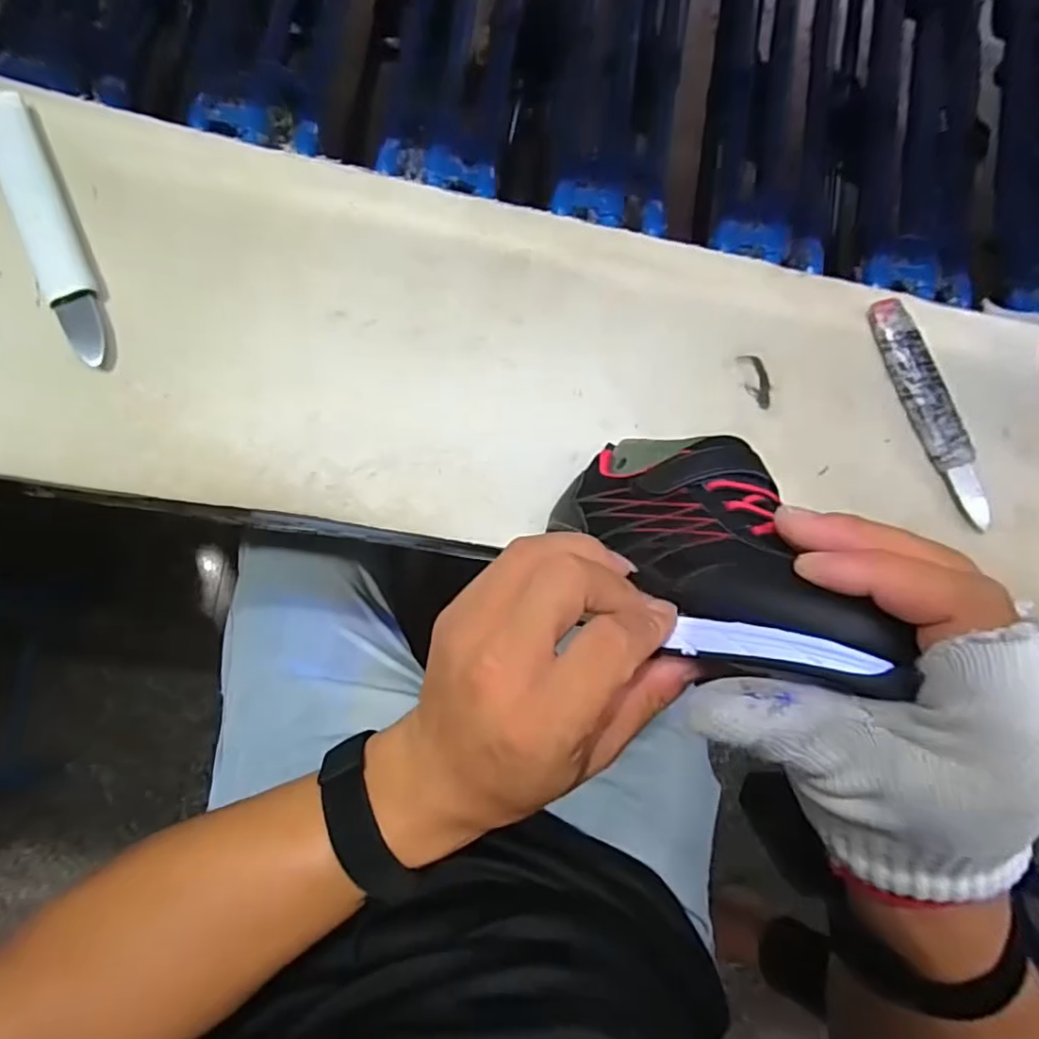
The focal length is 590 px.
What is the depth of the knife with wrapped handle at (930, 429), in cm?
40.3
